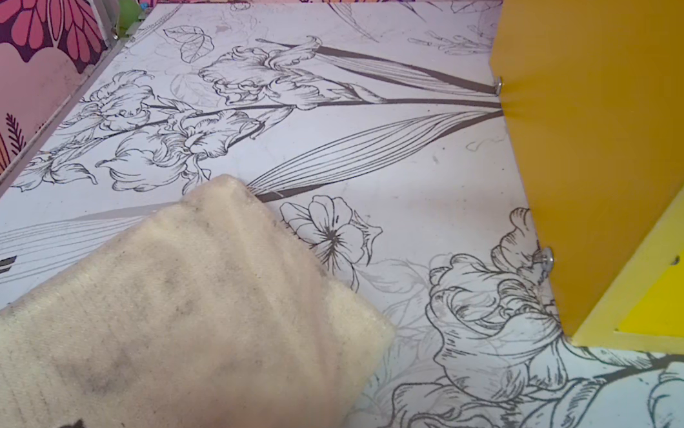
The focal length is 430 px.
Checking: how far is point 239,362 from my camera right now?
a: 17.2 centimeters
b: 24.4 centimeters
a
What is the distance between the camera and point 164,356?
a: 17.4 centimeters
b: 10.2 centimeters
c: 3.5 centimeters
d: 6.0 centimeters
a
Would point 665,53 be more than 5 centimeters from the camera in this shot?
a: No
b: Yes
b
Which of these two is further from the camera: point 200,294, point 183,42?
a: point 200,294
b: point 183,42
b
